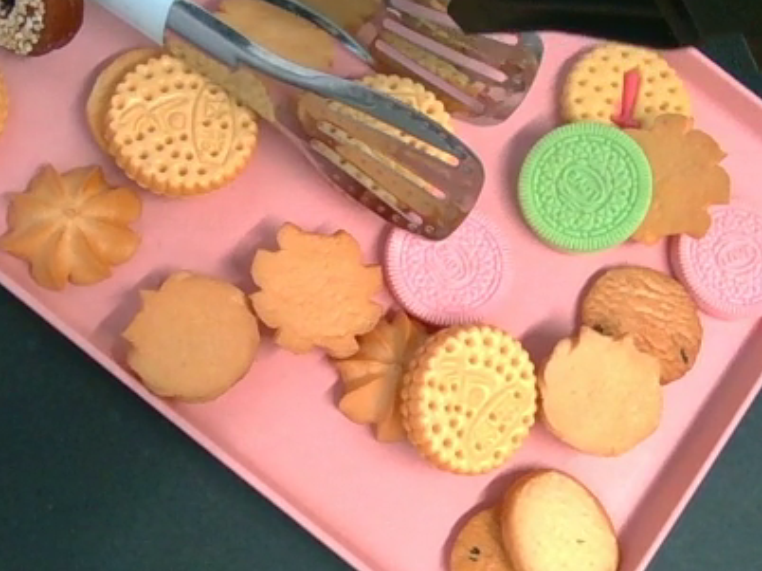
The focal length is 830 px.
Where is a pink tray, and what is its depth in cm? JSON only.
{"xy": [378, 503], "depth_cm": 26.4}
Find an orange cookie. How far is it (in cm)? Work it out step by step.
Pixel: (599, 374)
Endpoints: (542, 377), (661, 410)
Apparent span = sqrt((661 - 542)^2 + (410 - 377)^2) = 123 px
Physical span ≈ 4.0 cm
Distance = focal length * physical span / apparent span = 830 * 4.0 / 123 = 27.0 cm
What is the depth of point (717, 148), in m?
0.27
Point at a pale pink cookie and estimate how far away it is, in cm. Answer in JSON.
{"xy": [734, 264], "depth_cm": 28.7}
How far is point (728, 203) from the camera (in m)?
0.29
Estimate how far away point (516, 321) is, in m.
0.28
